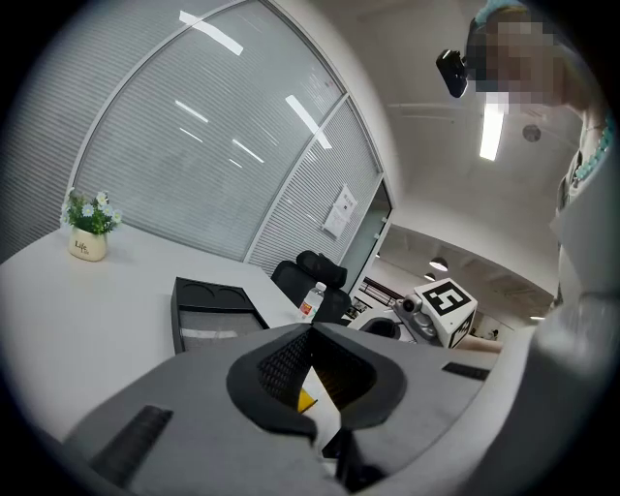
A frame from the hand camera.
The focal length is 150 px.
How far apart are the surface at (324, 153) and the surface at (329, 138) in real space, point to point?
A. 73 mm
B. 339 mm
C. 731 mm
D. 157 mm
D
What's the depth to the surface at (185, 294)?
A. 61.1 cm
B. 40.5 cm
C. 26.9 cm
C
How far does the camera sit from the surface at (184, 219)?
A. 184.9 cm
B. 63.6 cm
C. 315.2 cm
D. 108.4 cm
B
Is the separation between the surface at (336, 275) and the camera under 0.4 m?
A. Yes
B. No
B
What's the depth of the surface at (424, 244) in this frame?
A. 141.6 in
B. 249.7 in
A
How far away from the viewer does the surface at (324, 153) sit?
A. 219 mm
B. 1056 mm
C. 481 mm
B
